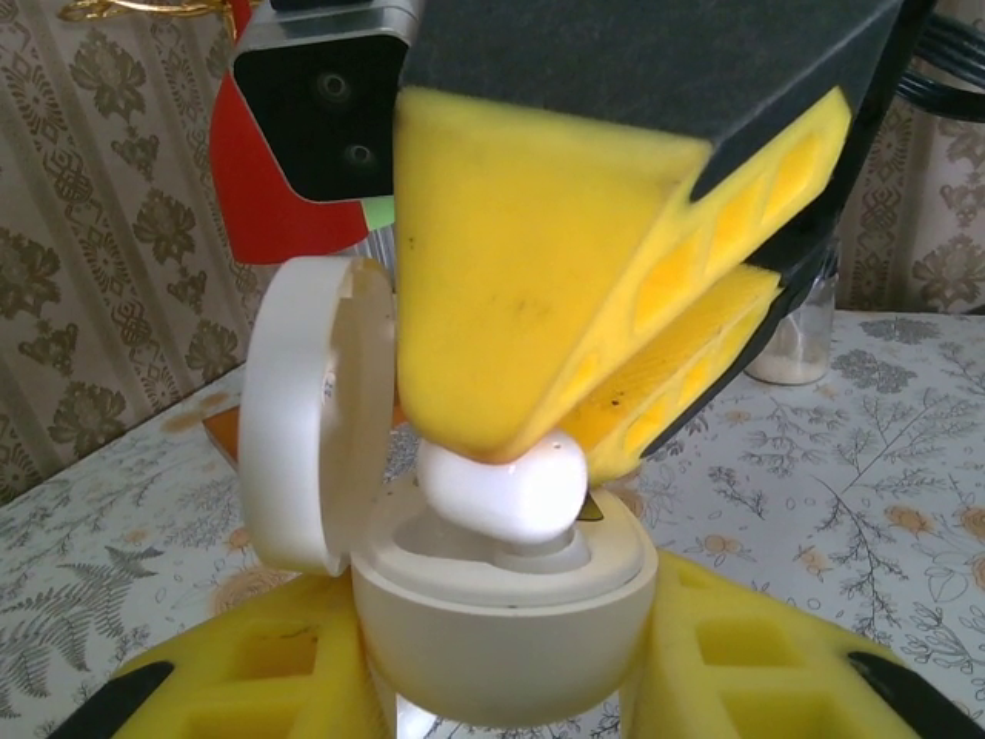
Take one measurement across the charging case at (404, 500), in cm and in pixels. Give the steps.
Real span ≈ 5.3 cm
Edges: (249, 348), (604, 696)
Span in pixels = sqrt((604 - 249)^2 + (696 - 348)^2) = 497 px
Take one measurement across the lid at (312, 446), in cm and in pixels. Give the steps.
Real span ≈ 3.5 cm
Edges: (302, 572), (328, 258)
Span in pixels = sqrt((328 - 302)^2 + (572 - 258)^2) = 315 px
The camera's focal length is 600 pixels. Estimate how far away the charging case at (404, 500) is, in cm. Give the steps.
Depth = focal length * real span / span in pixels = 600 * 5.3 / 497 = 6.4 cm
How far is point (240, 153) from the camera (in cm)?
31.8
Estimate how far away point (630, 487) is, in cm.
38.6
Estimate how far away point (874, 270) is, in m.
0.604
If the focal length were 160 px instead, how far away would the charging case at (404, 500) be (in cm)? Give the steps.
Depth = focal length * real span / span in pixels = 160 * 5.3 / 497 = 1.7 cm
